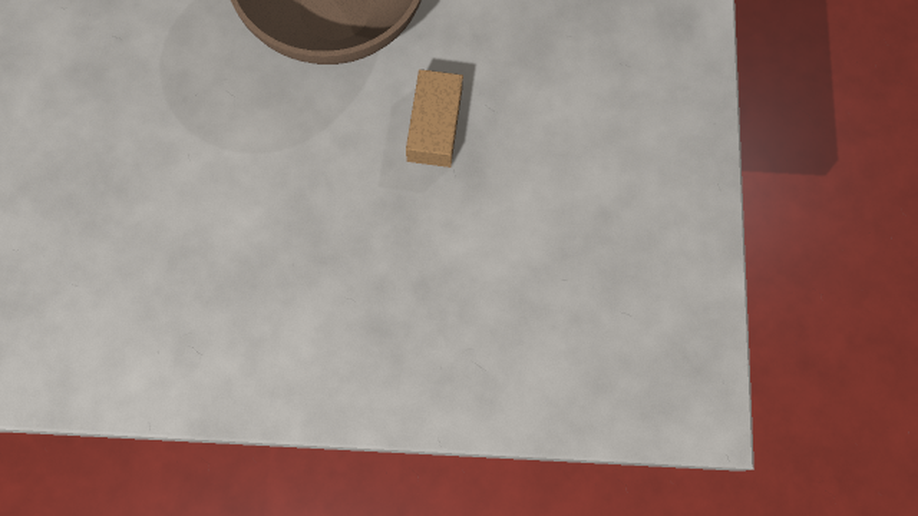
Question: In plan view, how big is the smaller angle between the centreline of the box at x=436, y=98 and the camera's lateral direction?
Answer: Roughly 82 degrees.

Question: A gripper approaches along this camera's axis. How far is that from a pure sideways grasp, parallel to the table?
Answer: Roughly 74 degrees.

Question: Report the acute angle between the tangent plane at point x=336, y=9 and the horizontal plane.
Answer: Roughly 0 degrees.

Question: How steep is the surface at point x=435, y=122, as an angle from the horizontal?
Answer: Roughly 0 degrees.

